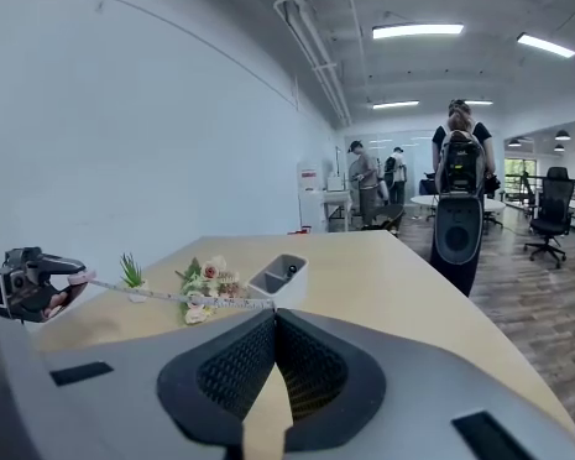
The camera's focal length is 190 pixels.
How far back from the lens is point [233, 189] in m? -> The z-distance from the camera to point [233, 189] is 1.35 metres.
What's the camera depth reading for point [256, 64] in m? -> The z-distance from the camera to point [256, 64] is 1.56 metres.
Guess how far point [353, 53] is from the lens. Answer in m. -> The distance from the camera to point [353, 53] is 2.56 metres.
